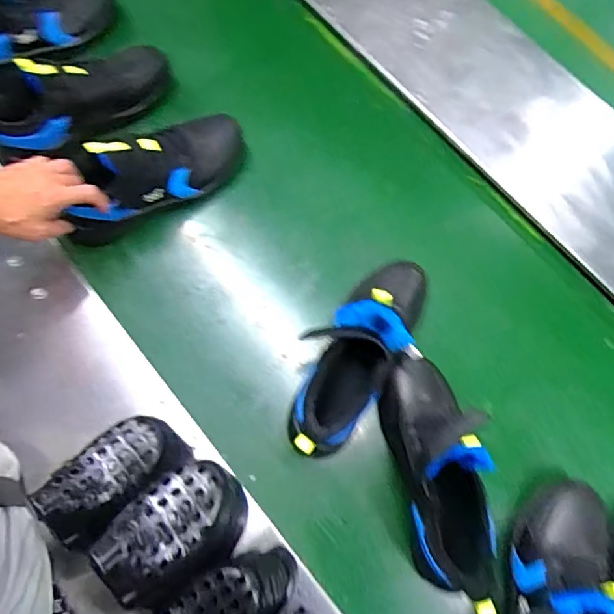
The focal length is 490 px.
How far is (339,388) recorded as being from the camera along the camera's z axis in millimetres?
612

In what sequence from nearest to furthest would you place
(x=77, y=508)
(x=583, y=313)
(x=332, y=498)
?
(x=77, y=508), (x=332, y=498), (x=583, y=313)

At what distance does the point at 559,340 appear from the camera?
29.24 inches

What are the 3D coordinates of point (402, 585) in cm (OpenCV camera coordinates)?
(12.2, 35.6, 62.9)

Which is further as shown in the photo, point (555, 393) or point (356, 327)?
point (555, 393)

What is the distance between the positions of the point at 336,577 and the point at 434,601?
0.126m

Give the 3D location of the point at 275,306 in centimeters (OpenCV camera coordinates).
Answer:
(-4.7, 0.0, 73.0)

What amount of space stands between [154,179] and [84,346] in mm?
272

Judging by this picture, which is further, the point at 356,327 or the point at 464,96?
the point at 464,96

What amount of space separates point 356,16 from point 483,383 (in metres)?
0.646

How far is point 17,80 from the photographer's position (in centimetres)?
75.5

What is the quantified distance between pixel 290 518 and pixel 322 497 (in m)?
0.052

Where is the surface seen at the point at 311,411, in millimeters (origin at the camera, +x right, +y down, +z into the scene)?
(6, 121, 571)

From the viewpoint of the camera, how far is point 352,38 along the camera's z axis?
845mm

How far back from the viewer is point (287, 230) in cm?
75.0

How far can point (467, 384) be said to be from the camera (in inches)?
28.10

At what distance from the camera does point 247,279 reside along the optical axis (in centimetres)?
73.8

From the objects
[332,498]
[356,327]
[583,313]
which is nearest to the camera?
[356,327]

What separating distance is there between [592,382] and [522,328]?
0.425ft

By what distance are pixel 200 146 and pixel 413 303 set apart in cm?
38.8

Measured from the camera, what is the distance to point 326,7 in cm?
85.4

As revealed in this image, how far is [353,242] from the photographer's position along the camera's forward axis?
740 millimetres
